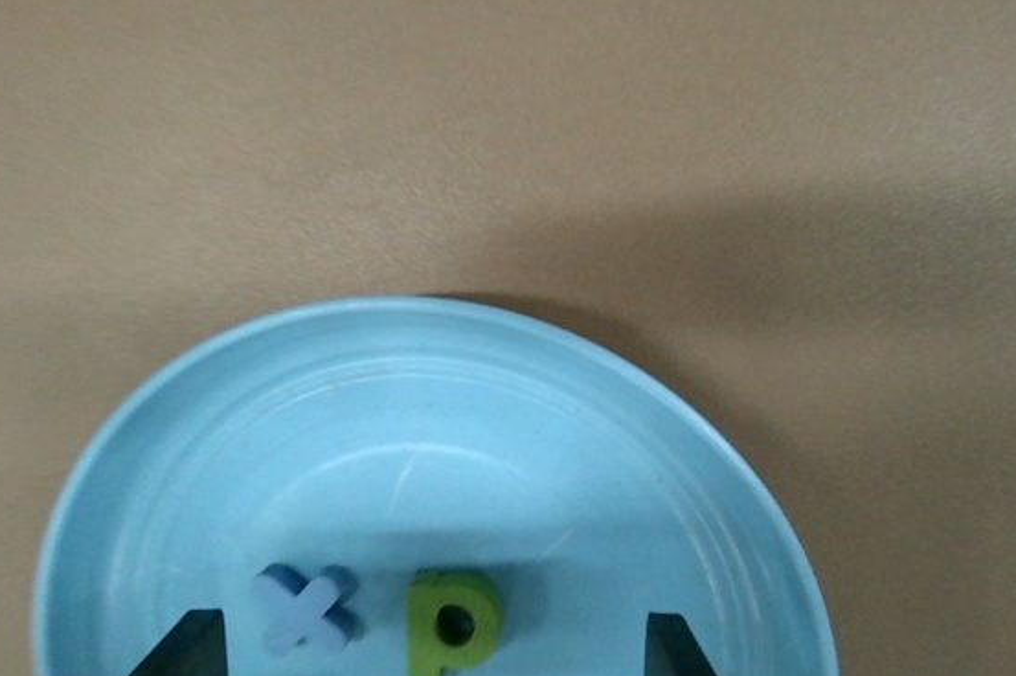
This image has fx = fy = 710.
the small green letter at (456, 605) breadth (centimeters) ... 2.3
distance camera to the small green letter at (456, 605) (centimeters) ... 18.6
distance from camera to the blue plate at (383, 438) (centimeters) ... 18.5
